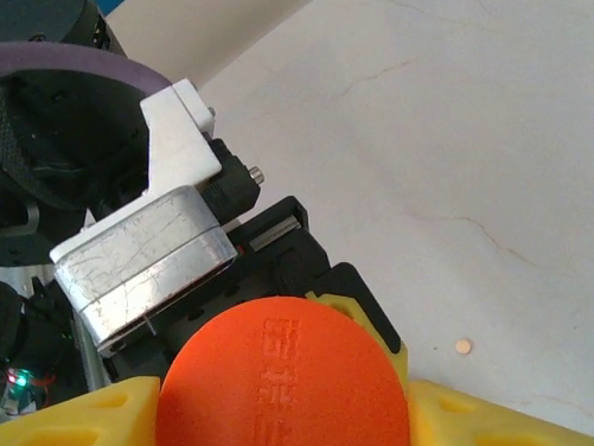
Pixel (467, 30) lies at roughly 520mm from the camera.
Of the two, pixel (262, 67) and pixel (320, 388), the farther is pixel (262, 67).
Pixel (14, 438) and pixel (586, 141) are 466mm apart.
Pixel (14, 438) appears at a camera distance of 65mm.
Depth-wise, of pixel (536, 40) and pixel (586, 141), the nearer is pixel (586, 141).
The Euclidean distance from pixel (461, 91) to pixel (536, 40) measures 86mm.
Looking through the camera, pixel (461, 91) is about 488mm away.
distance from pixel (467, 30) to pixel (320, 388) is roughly 530mm
